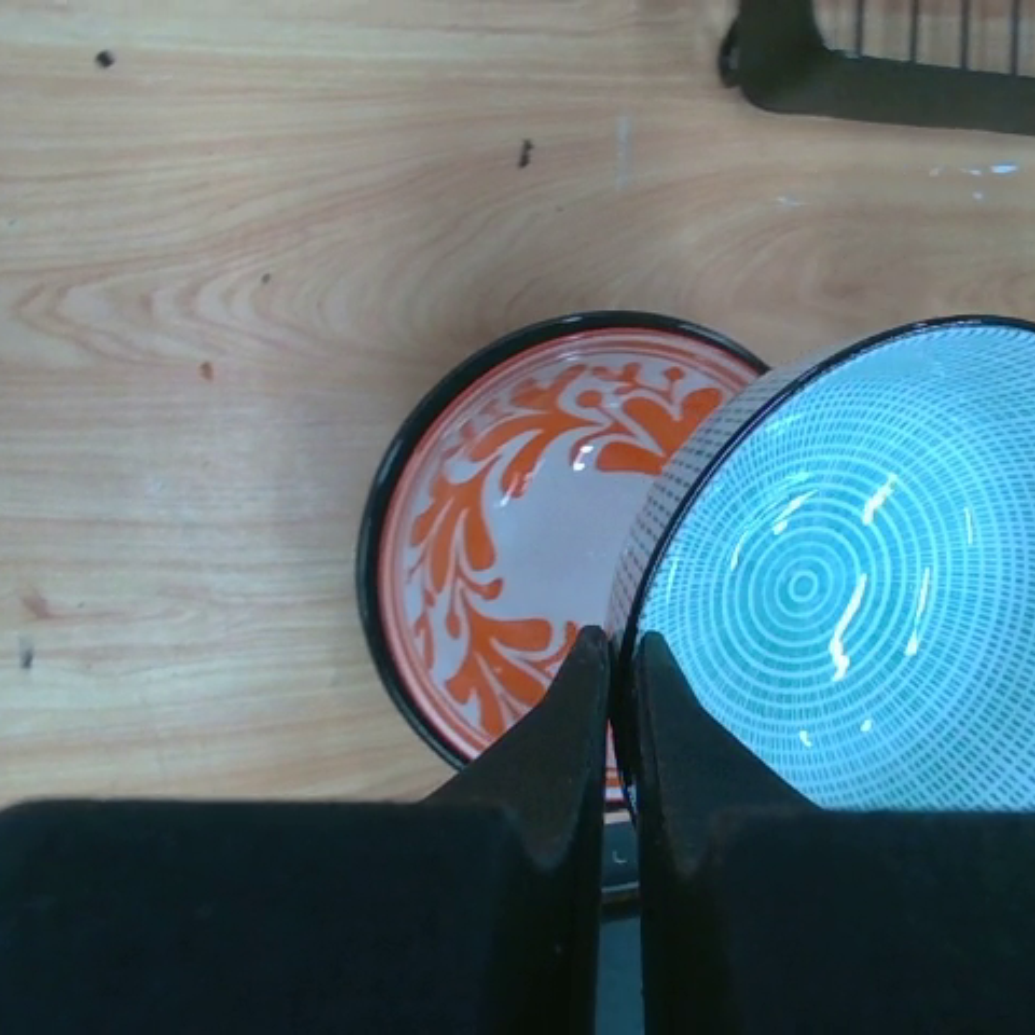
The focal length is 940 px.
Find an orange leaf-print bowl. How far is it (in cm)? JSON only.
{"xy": [505, 518], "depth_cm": 25.6}
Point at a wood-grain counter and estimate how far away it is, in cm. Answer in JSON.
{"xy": [20, 281], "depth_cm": 24.2}
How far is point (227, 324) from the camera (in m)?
0.256
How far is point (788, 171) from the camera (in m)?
0.291
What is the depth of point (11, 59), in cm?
23.4
